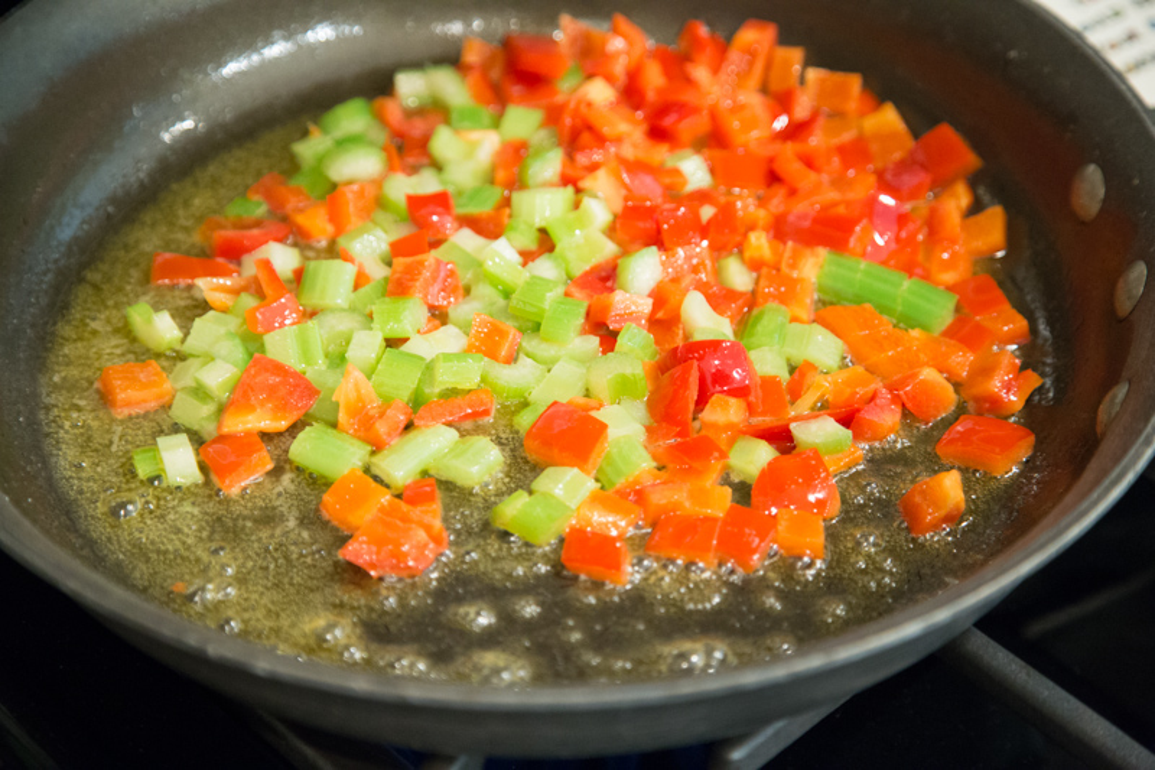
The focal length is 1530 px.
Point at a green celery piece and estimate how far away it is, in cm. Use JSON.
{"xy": [412, 454], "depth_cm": 29.1}
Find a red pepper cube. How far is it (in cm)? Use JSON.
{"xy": [985, 444], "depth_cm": 29.4}
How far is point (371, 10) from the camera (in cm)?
39.3
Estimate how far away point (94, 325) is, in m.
0.321
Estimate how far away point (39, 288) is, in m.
0.328
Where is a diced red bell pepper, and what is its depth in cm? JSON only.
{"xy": [267, 399], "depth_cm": 29.8}
